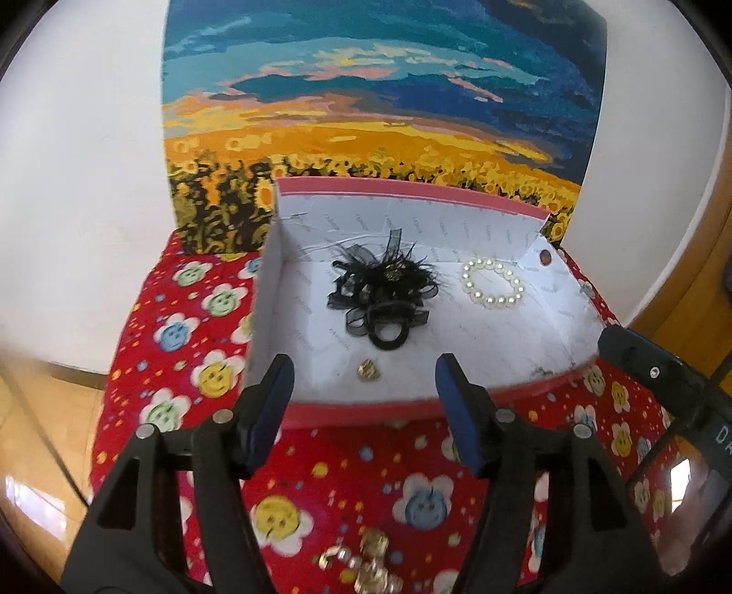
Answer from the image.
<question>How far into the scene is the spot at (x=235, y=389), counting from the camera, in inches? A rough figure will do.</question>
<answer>7</answer>
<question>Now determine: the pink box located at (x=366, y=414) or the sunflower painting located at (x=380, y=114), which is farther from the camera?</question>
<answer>sunflower painting</answer>
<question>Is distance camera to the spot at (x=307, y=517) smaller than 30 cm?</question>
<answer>Yes.</answer>
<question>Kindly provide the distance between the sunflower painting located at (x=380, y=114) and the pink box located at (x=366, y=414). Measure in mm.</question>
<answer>233</answer>
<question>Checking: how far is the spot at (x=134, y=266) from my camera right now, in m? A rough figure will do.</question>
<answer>0.32</answer>
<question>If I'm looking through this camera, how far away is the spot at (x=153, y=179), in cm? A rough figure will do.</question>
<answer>25</answer>
